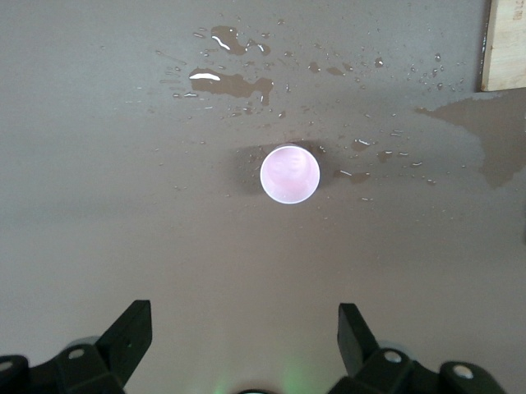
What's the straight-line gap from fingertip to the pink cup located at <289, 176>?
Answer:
~31.8cm
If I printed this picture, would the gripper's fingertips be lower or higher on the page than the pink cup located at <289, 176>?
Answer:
lower
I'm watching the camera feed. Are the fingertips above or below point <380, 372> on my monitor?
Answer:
above
